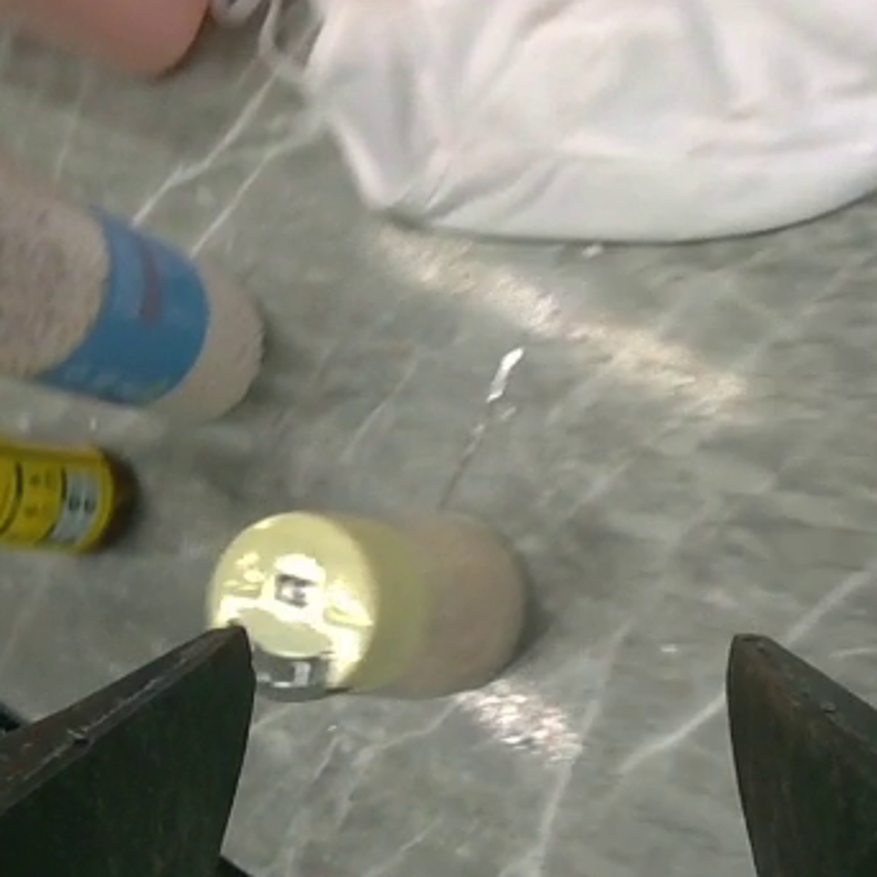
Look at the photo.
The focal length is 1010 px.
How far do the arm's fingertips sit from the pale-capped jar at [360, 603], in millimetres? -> From the fingertips, the distance to the pale-capped jar at [360, 603] comes to 98mm.
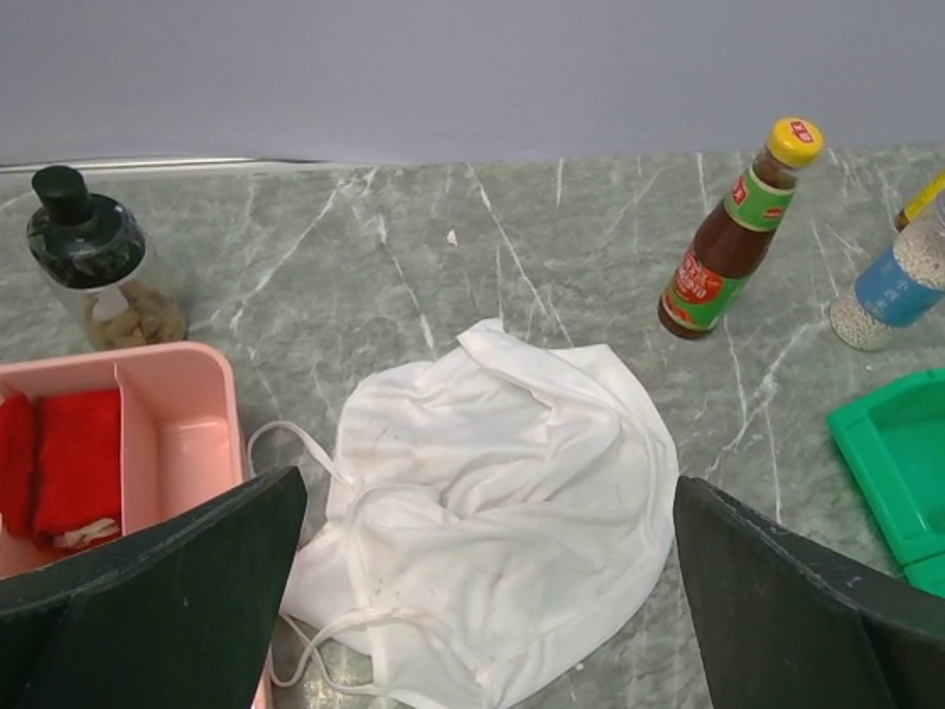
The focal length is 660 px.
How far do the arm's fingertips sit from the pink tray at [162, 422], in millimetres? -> From the fingertips, the distance to the pink tray at [162, 422] comes to 369mm.
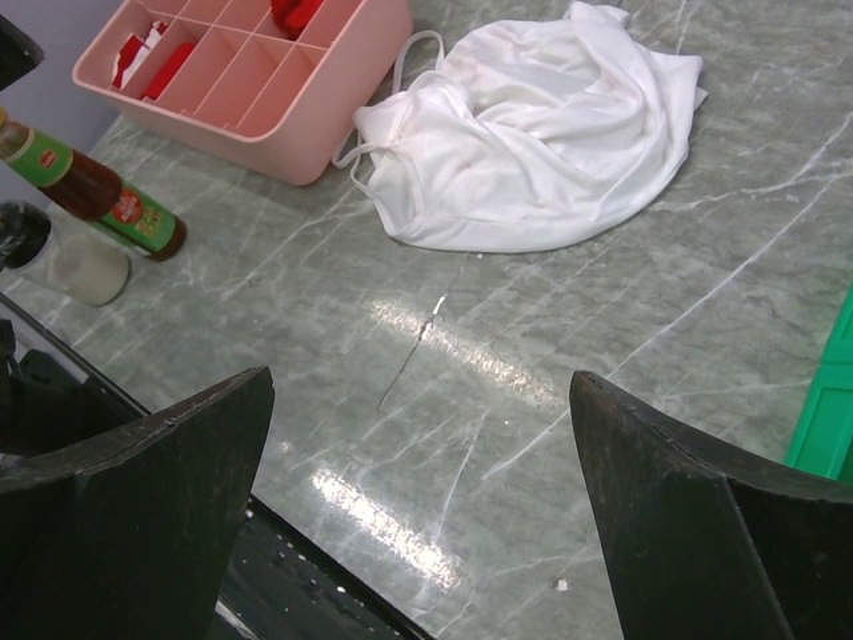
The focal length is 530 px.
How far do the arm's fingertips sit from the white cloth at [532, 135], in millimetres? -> From the fingertips, the distance to the white cloth at [532, 135] comes to 335mm.
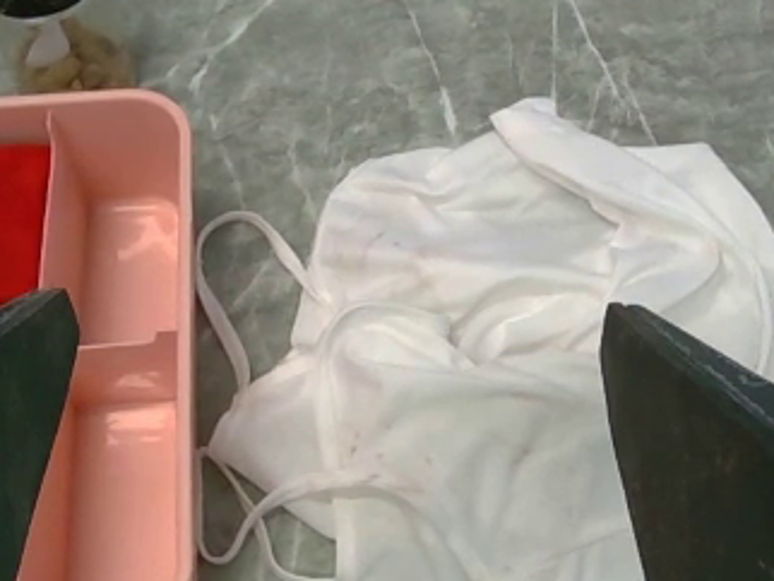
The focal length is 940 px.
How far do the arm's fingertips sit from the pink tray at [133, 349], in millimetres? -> From the fingertips, the distance to the pink tray at [133, 349] comes to 252mm.
